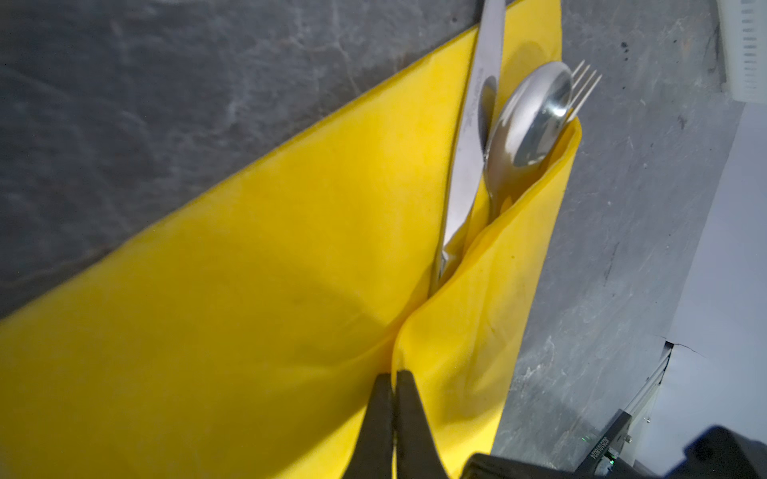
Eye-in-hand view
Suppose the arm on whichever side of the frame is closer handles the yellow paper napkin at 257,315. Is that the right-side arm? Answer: no
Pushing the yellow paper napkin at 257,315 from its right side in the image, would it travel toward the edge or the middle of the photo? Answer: the edge
